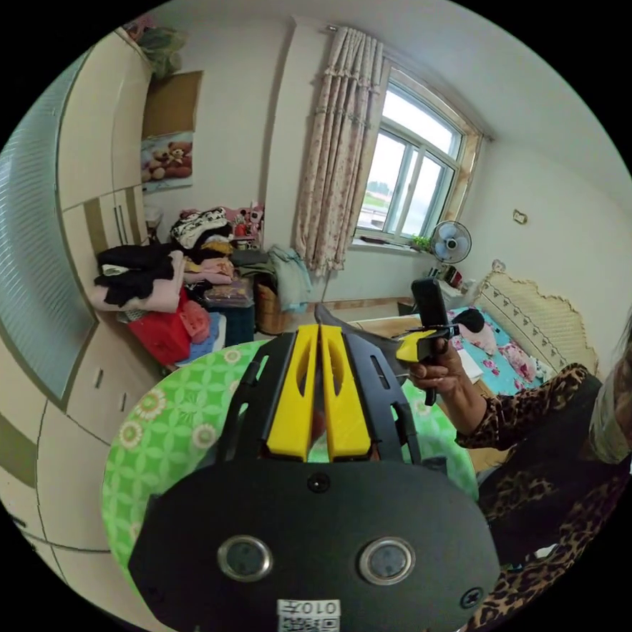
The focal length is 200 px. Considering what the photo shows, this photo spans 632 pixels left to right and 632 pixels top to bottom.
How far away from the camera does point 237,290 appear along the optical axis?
1.501 metres

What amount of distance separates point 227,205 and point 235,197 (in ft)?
0.335

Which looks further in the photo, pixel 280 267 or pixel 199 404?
pixel 280 267

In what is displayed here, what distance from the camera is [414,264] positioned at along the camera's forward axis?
2.863 metres

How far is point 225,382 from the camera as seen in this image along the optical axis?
651 mm

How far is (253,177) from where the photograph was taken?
1577 mm

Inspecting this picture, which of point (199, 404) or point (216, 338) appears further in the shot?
point (216, 338)

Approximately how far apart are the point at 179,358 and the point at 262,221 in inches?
56.75

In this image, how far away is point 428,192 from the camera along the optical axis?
2.585 m

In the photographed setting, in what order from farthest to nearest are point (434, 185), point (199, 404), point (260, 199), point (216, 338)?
1. point (434, 185)
2. point (260, 199)
3. point (216, 338)
4. point (199, 404)

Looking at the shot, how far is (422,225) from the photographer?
2.892 m

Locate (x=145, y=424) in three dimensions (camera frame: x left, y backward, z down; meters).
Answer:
(0.549, -0.441, 0.340)

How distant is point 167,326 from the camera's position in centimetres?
86.6

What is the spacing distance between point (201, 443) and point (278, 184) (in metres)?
1.961

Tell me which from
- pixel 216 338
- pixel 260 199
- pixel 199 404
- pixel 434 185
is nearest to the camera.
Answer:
pixel 199 404

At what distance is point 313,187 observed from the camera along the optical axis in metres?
1.588

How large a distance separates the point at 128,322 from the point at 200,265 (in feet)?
2.441

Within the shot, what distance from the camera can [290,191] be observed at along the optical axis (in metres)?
1.686

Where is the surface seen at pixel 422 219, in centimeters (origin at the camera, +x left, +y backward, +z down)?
(-174.2, -283.4, -159.6)

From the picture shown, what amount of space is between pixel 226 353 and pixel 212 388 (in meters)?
0.157

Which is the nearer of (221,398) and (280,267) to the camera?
(221,398)

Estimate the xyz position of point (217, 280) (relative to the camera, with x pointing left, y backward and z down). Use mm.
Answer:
(747, -1420, -282)

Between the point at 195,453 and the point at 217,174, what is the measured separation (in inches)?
80.03
